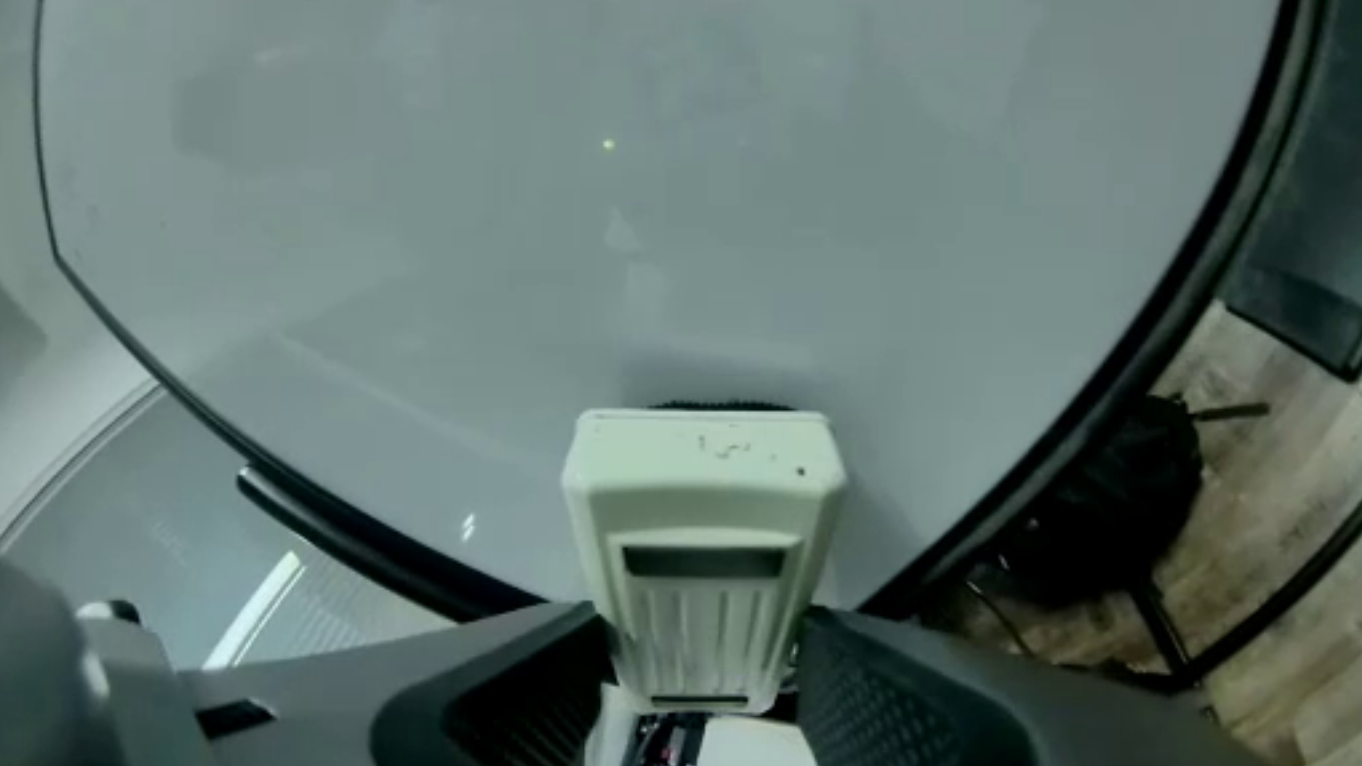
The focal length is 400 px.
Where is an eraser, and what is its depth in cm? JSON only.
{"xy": [703, 513], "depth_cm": 7.1}
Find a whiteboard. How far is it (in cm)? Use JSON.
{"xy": [652, 57], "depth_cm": 5.8}
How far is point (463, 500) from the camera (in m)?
0.14
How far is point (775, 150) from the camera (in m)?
0.07
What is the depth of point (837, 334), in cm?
8.2
